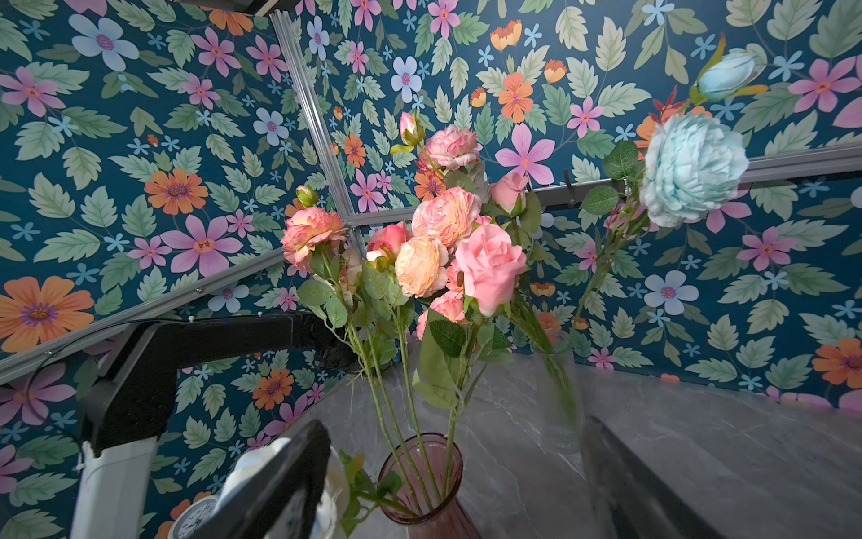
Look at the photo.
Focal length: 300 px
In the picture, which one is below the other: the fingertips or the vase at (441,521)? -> the vase at (441,521)
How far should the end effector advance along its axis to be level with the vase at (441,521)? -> 10.2 cm
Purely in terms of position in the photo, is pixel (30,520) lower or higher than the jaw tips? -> lower
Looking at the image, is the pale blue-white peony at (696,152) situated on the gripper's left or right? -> right
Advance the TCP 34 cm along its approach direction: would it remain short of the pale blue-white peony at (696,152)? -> no
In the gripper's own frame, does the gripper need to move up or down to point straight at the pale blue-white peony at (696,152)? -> up
